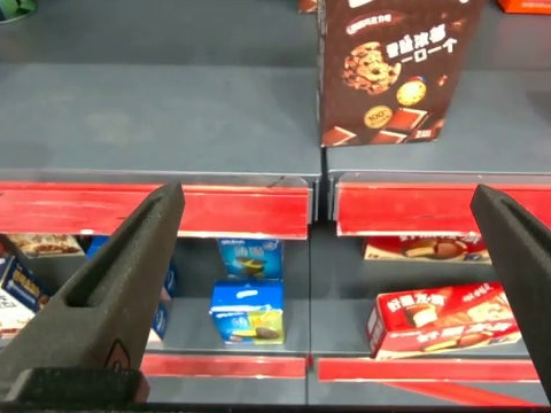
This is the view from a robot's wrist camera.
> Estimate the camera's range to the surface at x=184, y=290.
From the lens, the surface at x=184, y=290 is about 69.9 centimeters away.
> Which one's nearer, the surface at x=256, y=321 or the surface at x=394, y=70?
When the surface at x=256, y=321 and the surface at x=394, y=70 are compared by distance to the camera, the closer is the surface at x=394, y=70.
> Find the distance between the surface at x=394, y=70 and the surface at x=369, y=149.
Going straight from the surface at x=394, y=70 to the surface at x=369, y=149 covers 7.1 centimeters.
